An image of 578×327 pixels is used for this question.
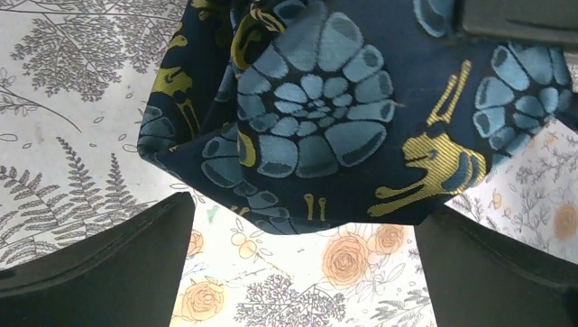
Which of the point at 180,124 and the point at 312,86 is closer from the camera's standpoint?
the point at 312,86

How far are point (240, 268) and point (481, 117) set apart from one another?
198 millimetres

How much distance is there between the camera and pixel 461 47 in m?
0.096

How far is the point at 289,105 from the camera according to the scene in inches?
3.86

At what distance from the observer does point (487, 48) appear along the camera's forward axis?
0.326 feet

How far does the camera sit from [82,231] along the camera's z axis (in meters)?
0.227

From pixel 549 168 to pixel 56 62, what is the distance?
419 millimetres

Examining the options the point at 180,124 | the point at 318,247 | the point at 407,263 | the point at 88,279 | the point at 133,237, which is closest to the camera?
the point at 88,279

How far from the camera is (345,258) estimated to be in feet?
0.957

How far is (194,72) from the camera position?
140mm

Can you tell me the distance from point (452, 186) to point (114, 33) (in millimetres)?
201

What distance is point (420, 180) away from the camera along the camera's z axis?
11.0cm

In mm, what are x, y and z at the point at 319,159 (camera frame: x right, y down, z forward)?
(9, -1, 107)

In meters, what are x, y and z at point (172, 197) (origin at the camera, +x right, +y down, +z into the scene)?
(-0.042, 0.012, 0.144)

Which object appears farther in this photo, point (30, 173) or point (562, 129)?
point (562, 129)

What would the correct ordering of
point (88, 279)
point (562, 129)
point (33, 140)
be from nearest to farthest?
1. point (88, 279)
2. point (33, 140)
3. point (562, 129)

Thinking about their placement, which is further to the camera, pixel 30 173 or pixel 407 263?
pixel 407 263

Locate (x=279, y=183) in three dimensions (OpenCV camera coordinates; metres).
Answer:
(-0.003, 0.006, 0.113)

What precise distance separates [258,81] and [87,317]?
63 millimetres

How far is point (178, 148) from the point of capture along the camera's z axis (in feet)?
0.404

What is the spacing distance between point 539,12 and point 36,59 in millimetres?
231

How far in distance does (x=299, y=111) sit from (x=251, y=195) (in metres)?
0.035

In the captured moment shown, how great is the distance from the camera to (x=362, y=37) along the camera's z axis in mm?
90
